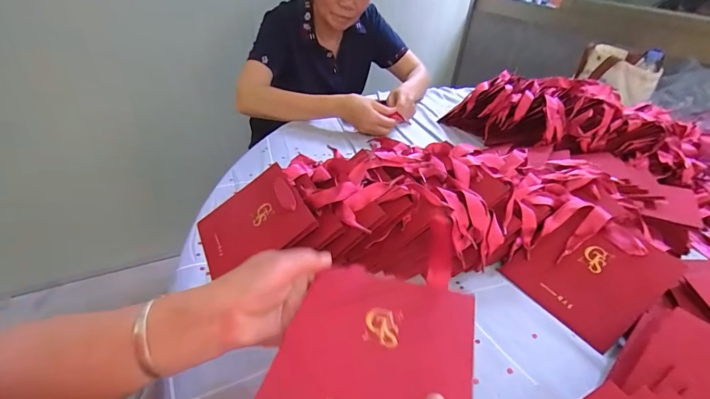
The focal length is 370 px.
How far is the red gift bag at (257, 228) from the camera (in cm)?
45.6
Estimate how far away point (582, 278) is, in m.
0.43
